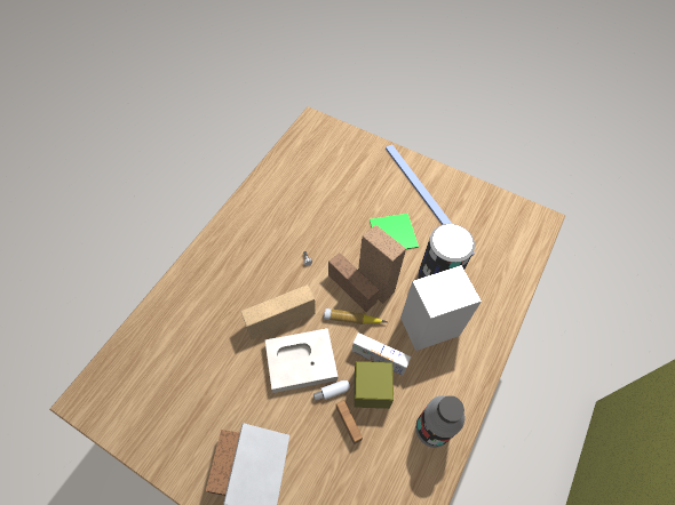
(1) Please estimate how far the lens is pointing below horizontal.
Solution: 60°
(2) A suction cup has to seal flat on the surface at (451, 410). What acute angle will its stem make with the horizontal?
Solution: 90°
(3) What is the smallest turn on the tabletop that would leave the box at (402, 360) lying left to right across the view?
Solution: 25°
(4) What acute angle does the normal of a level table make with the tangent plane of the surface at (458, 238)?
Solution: 90°
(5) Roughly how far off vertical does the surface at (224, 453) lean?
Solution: 90°
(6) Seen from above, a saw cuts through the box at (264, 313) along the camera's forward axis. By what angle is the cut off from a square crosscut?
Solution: 25°
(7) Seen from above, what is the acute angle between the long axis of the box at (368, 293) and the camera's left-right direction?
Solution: 47°
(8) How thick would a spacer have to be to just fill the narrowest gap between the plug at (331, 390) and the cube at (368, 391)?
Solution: 0.2 in
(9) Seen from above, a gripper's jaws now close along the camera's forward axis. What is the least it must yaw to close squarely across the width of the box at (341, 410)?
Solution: 63°
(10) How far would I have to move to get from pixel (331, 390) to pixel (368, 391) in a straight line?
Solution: 2.5 in
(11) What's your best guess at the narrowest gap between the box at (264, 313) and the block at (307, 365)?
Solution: 0.6 in
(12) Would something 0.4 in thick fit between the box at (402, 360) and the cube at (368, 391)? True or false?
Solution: false
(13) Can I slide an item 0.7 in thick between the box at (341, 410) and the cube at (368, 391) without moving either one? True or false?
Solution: false
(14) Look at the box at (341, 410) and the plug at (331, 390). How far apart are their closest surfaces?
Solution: 0.5 in
